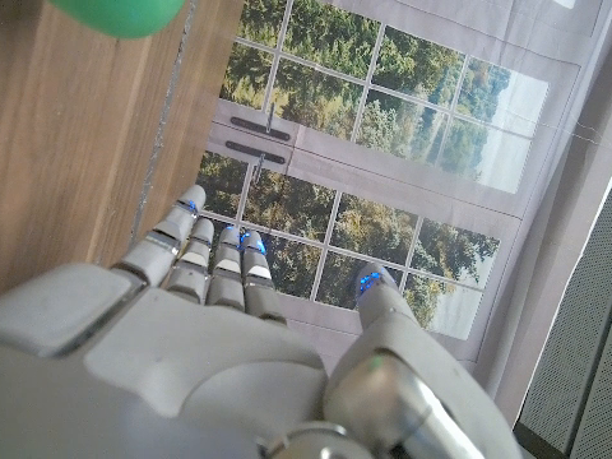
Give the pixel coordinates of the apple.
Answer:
(117, 13)

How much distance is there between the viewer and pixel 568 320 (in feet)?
3.960

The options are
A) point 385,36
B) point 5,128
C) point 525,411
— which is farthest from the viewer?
point 525,411

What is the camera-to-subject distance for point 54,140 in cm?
15.1

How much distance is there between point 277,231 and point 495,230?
496 mm

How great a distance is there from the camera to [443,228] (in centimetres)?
67.6

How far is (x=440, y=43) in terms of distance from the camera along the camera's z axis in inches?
25.37

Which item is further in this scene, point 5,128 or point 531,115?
point 531,115

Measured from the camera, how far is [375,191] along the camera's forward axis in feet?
2.100

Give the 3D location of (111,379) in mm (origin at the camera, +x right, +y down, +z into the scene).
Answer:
(-36, 26, 49)

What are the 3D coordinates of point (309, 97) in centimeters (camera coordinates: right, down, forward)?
(0.2, -25.0, 60.0)

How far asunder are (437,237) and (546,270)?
0.251 metres

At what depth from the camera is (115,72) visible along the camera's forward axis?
19.5 centimetres

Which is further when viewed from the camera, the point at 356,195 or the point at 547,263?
the point at 547,263

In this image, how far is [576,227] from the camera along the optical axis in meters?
0.697

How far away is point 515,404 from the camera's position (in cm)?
71.8

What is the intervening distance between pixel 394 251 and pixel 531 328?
357 mm

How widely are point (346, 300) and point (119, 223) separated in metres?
0.489
